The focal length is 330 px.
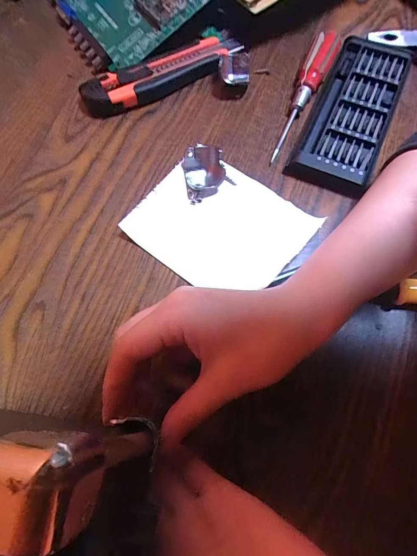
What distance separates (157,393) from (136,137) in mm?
226

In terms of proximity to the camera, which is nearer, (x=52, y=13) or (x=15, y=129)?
(x=15, y=129)

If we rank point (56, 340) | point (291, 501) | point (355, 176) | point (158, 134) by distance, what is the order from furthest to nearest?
point (158, 134)
point (355, 176)
point (56, 340)
point (291, 501)

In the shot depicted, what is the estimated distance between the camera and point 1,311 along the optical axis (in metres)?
0.249

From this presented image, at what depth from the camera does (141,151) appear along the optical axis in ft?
0.980

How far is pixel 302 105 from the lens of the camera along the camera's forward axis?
30.3 cm

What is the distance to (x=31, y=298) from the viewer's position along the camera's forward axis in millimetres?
252

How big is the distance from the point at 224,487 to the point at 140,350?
0.089 metres

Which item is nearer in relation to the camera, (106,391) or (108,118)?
(106,391)

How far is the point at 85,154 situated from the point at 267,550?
0.311 metres

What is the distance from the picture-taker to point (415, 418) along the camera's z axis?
0.727 feet

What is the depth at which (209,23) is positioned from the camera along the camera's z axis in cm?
33.4

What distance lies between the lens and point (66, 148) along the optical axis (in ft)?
0.987

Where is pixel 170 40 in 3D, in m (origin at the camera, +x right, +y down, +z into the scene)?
(-0.036, -0.226, 0.315)

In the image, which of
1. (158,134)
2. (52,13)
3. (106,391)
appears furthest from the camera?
(52,13)

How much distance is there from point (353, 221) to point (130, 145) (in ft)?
0.671

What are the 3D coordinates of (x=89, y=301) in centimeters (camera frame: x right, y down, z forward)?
(-9.0, 1.8, 25.2)

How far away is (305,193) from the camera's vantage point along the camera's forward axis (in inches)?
11.08

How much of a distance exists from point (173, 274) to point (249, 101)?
0.622 feet

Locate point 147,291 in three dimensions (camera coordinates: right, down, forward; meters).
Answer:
(-0.047, 0.011, 0.254)

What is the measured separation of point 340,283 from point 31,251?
232 mm

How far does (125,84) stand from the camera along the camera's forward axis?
0.302 meters
